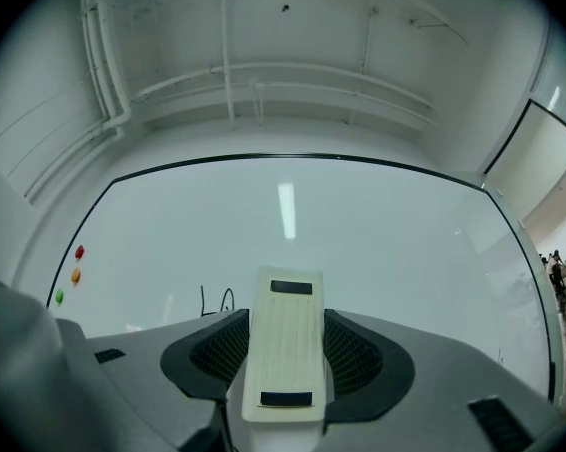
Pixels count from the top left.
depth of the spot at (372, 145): 130 cm
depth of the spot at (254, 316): 10 cm
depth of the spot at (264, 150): 106 cm
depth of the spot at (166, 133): 146 cm
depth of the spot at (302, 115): 164 cm
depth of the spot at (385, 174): 24 cm
